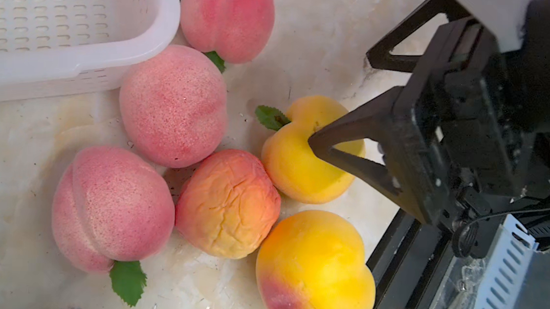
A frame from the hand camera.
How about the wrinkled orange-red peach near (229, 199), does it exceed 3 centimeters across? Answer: yep
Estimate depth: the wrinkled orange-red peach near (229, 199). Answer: 210 millimeters
